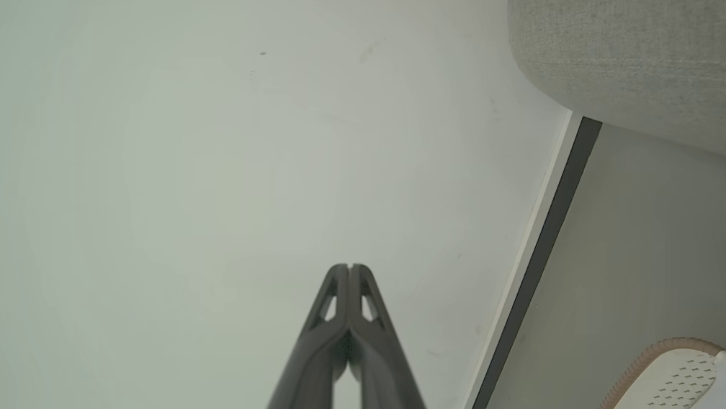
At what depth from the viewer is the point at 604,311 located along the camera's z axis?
59.8cm

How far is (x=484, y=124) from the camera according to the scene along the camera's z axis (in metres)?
0.65

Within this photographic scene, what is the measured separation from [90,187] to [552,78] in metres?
0.71

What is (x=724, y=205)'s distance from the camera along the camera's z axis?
43.8 centimetres

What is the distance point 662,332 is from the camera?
48.7 cm

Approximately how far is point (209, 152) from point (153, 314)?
0.39 meters

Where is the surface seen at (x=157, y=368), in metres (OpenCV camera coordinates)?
(-0.486, 0.382, 0.772)

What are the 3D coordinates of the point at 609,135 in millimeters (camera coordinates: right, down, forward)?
(436, -122, 644)

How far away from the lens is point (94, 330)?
2.352 ft

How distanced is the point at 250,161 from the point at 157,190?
0.17 m

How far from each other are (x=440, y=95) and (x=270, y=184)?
1.083ft

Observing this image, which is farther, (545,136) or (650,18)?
(545,136)

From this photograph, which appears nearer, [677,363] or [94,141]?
[677,363]

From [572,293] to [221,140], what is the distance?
2.340ft

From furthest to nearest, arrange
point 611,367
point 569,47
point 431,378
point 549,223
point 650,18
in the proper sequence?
point 431,378 → point 549,223 → point 611,367 → point 569,47 → point 650,18

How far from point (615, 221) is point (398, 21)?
1.599 ft

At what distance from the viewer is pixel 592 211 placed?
662 mm

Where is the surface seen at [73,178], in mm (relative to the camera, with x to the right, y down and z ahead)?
(-502, -47, 600)

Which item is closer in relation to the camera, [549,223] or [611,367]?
[611,367]

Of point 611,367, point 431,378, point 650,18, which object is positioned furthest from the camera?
point 431,378

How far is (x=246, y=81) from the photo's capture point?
1.908ft

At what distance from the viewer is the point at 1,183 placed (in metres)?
0.58

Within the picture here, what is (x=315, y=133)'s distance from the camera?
2.039ft
